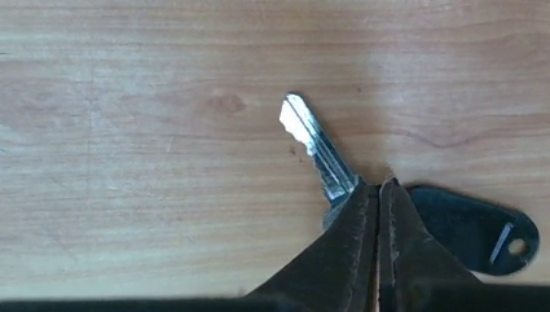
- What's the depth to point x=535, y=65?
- Estimated at 144 mm.
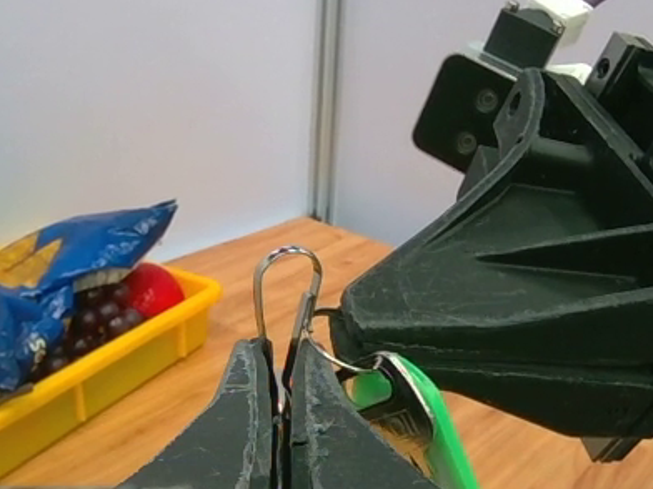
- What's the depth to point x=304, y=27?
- Estimated at 996 mm.
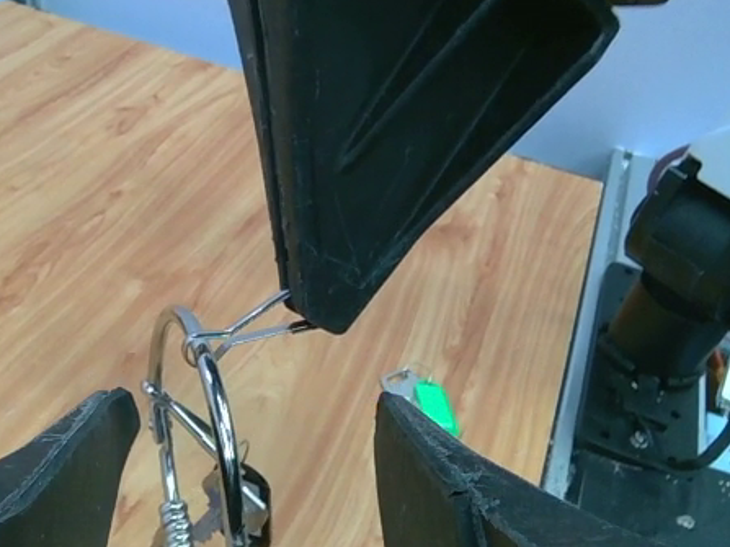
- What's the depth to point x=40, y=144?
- Estimated at 598 mm.
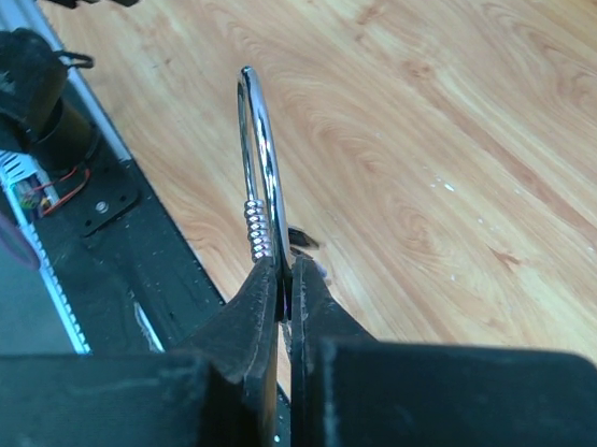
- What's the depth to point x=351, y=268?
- Estimated at 388 mm.
